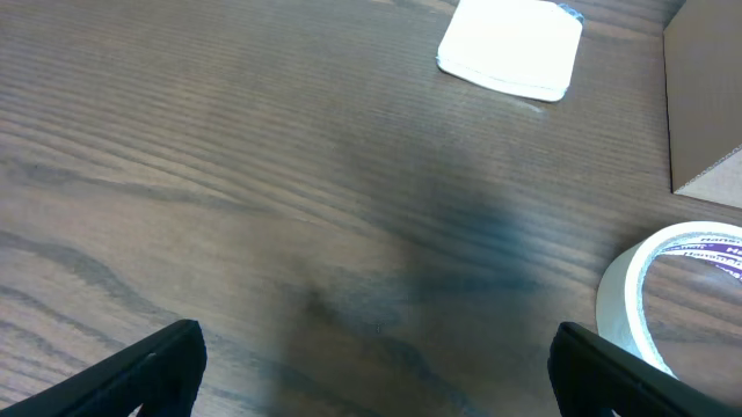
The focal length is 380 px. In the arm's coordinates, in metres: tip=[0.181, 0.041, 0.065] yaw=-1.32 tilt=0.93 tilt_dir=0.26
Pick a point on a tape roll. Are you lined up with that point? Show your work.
Tape roll: pixel (707, 241)
Where the gripper would land if it went straight down: (373, 367)
Offset right in the picture ≈ 0.152 m
Offset up in the picture ≈ 0.052 m
Picture right, in the arm's axes = (cos(yaw), sin(yaw)) = (cos(-1.32), sin(-1.32)) = (0.248, -0.969)
Picture up, in the arm's axes = (-sin(yaw), cos(yaw)) = (0.969, 0.248)
Move = offset right × picture right + offset up × picture up = 0.152 × (0.248, -0.969) + 0.052 × (0.969, 0.248) = (0.088, -0.134) m
Target = tip + move = (0.181, 0.041) + (0.088, -0.134) = (0.269, -0.093) m
Distance to move = √(0.088² + (-0.134)²) = 0.160 m
Lined up (within 0.02 m)? 0.160 ≥ 0.02, so no
